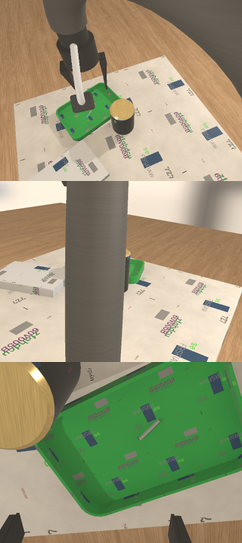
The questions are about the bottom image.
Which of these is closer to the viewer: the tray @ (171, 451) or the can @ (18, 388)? The can.
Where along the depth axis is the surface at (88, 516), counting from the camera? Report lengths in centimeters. ~37.3 cm.
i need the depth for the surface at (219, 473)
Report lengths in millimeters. ~302 mm.
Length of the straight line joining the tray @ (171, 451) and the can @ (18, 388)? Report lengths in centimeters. ~19.2 cm.
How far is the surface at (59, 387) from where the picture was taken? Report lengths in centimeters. ~18.7 cm.
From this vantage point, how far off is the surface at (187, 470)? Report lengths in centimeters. ~32.2 cm.
